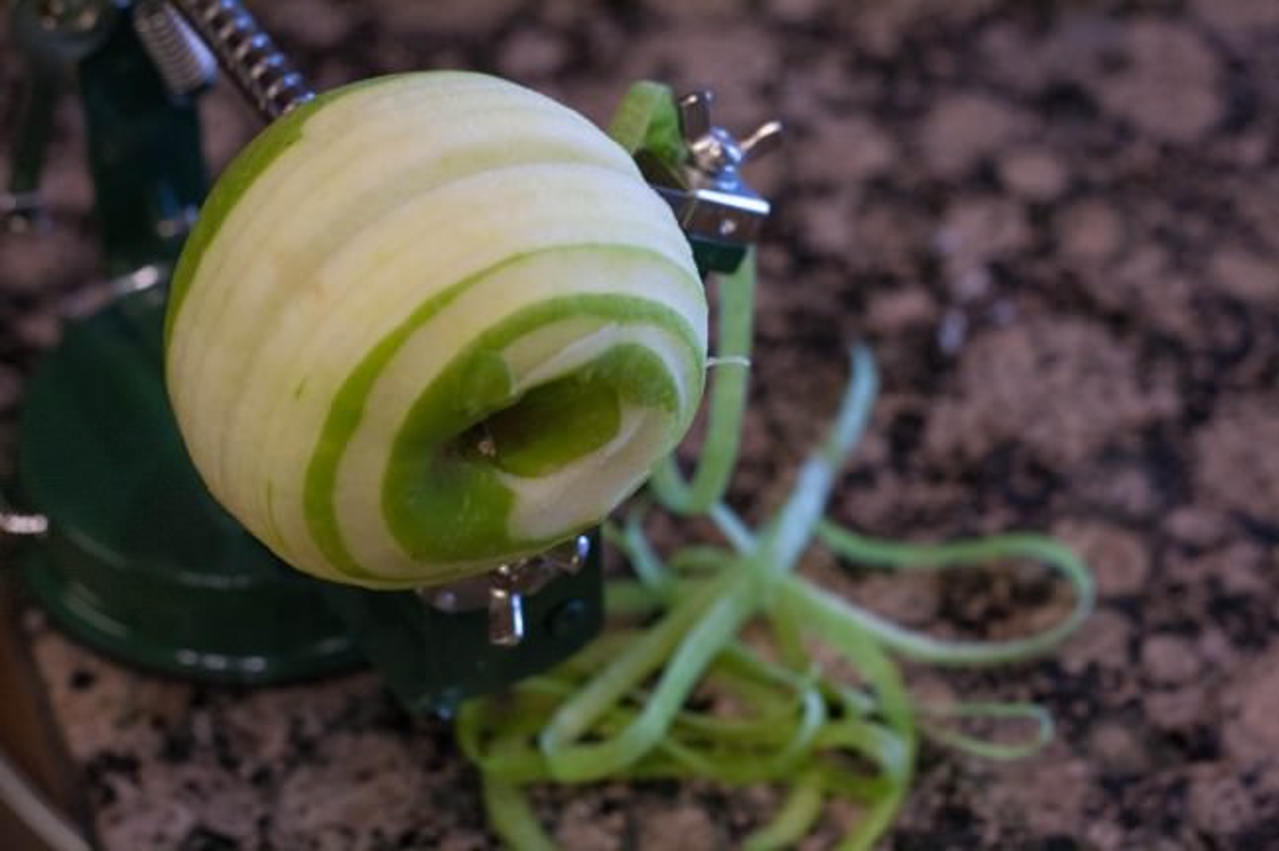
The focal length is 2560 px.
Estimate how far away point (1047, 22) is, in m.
0.629
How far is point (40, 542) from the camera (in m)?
0.494
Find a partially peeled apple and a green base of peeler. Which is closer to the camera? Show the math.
Partially peeled apple: at (430, 329), depth ~ 33.2 cm
Green base of peeler: at (207, 564), depth ~ 46.9 cm
Comparison: 33.2 < 46.9
Closer to the camera: partially peeled apple
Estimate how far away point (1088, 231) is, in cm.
57.2
